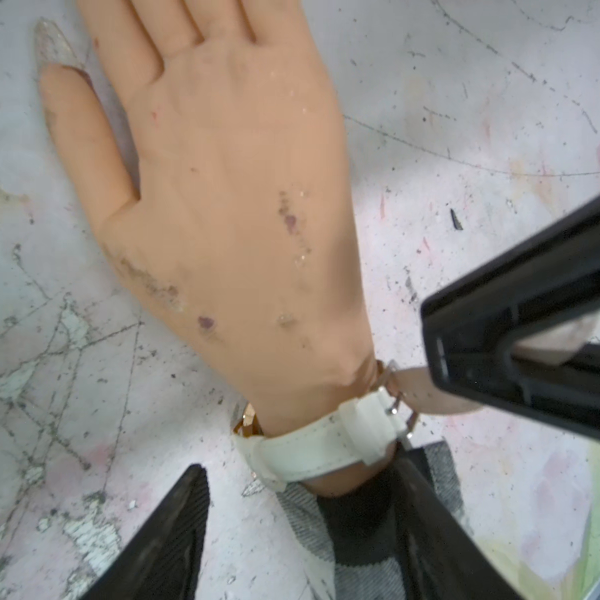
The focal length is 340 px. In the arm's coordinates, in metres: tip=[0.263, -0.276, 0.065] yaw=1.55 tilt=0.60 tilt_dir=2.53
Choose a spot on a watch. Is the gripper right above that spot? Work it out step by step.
Watch: pixel (325, 446)
Where the gripper would land: (294, 474)
Gap right in the picture ≈ 0.008 m
Gap up in the picture ≈ 0.008 m
Picture right, in the arm's axes = (cos(yaw), sin(yaw)) = (cos(1.55), sin(1.55)) = (0.021, 1.000)
Picture up, in the arm's axes = (-sin(yaw), cos(yaw)) = (-1.000, 0.021)
Move = gap right * picture right + gap up * picture up = 0.008 * (0.021, 1.000) + 0.008 * (-1.000, 0.021) = (-0.008, 0.008) m
Target = tip + move = (0.263, -0.276) + (-0.008, 0.008) = (0.255, -0.268) m
Length of the move = sqrt((-0.008)^2 + 0.008^2) = 0.011 m
Lined up (within 0.02 m)? 0.011 < 0.02, so yes
